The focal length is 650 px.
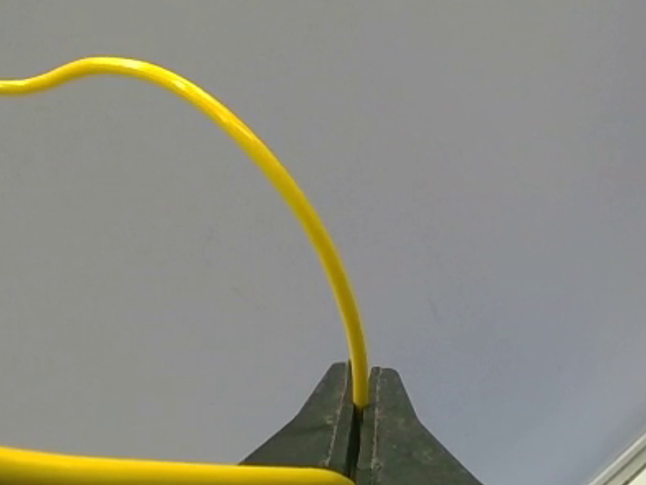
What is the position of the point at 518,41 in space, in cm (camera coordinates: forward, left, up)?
(60.8, -18.4, 18.8)

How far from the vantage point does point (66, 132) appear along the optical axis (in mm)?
480

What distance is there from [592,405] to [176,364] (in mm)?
491

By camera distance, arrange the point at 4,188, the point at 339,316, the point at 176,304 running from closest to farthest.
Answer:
the point at 4,188 < the point at 176,304 < the point at 339,316

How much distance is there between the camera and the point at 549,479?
72.1 cm

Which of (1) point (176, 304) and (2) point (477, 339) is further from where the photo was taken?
(2) point (477, 339)

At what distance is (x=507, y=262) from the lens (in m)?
0.643

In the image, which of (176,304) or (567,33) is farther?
(567,33)

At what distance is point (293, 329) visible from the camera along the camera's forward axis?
56.7 centimetres

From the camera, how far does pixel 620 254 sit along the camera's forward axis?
0.703 m

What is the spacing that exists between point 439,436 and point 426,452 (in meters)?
0.595

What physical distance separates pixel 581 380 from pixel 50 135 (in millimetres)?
591

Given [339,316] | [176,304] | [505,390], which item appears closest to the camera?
[176,304]

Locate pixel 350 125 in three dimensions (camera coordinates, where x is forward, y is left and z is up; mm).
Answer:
(559, -25, 98)

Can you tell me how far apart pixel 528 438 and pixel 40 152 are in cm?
55.8

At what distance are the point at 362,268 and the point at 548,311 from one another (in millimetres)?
233

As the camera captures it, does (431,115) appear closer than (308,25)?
No

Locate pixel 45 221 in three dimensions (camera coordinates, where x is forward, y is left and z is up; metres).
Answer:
(0.483, 0.197, 0.014)

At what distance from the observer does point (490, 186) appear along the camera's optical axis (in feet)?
2.041

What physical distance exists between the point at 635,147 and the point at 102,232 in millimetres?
547

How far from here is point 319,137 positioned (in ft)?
1.804

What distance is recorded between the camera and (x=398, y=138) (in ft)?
1.893

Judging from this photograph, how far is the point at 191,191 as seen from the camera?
20.40 inches
